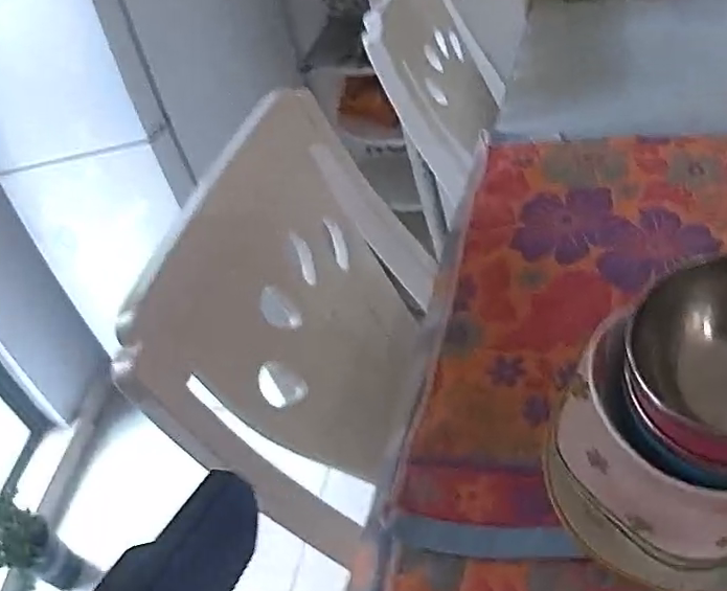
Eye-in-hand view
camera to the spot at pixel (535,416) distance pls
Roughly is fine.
42 centimeters

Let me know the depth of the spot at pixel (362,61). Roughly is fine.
118 centimeters

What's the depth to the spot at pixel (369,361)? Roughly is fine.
60 centimeters

